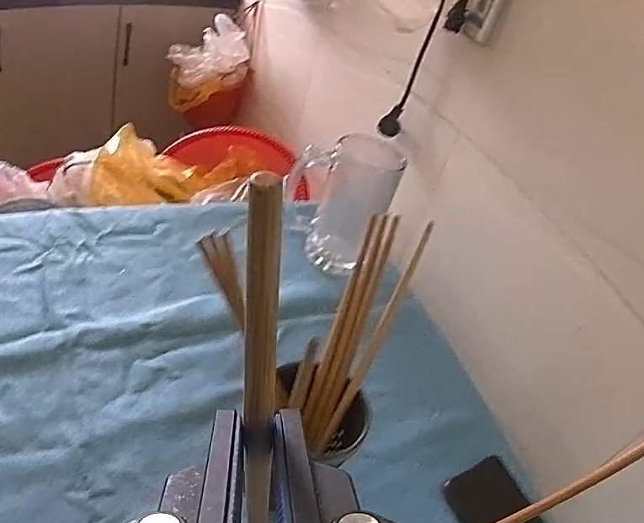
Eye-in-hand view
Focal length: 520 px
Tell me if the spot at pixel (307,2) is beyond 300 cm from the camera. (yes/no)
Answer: no
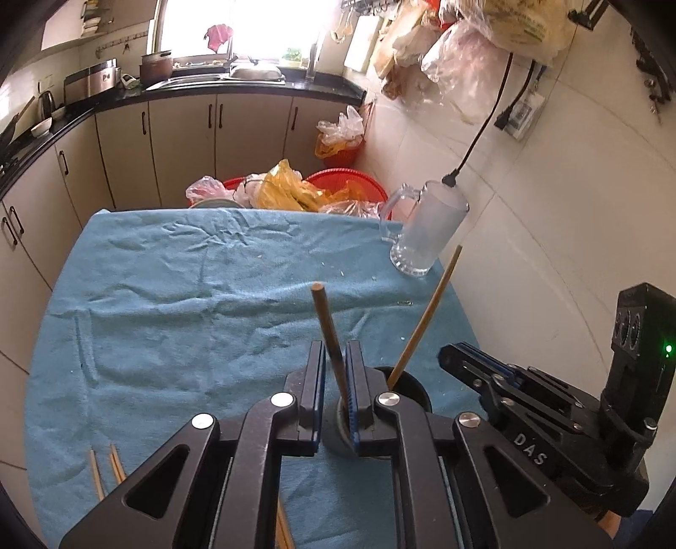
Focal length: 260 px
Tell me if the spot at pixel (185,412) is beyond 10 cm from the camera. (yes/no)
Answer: yes
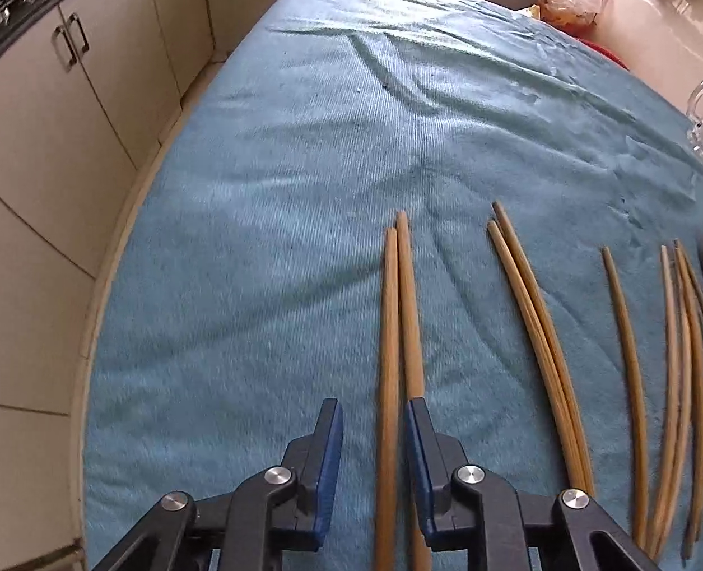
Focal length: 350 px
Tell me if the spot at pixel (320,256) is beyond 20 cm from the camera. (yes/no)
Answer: no
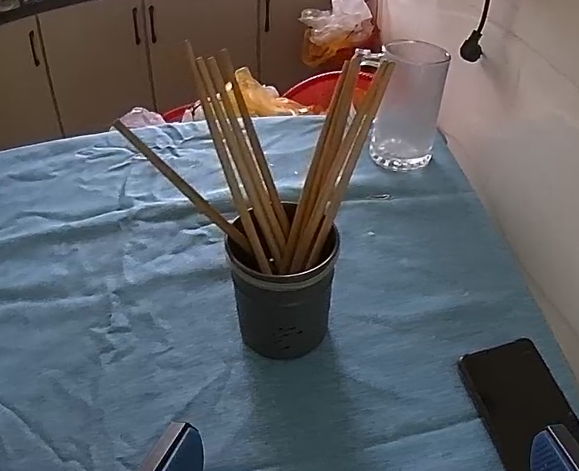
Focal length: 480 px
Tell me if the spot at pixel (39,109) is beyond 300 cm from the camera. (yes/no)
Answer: no
